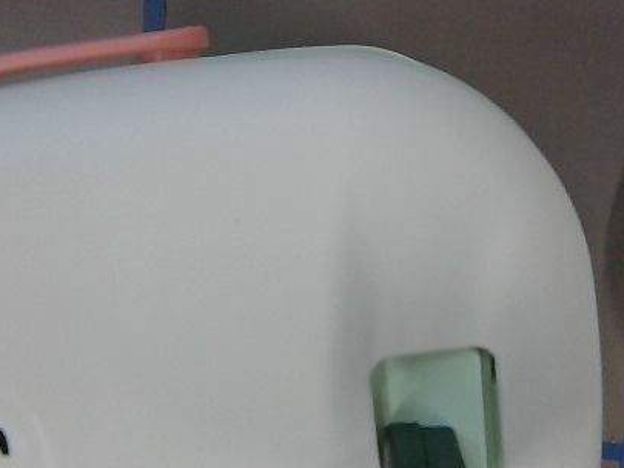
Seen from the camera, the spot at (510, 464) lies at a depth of 6.0 inches.
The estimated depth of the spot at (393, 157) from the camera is 5.5 inches.
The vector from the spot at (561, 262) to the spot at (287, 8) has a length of 7.7 inches.
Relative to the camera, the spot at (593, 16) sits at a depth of 11.3 inches.
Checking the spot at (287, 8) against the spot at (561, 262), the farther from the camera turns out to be the spot at (287, 8).
